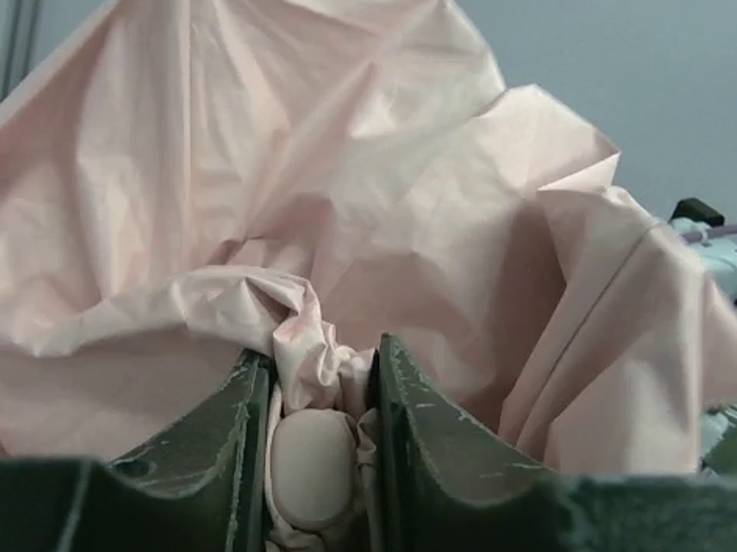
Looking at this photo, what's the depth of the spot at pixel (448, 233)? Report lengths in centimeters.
18.9cm

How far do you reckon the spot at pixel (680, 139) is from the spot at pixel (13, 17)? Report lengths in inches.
33.4in

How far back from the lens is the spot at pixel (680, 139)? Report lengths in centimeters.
70.8cm

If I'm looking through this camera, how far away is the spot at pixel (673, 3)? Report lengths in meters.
0.657m

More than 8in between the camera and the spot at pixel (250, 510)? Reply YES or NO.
NO

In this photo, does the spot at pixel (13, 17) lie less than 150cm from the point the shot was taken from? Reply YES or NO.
YES

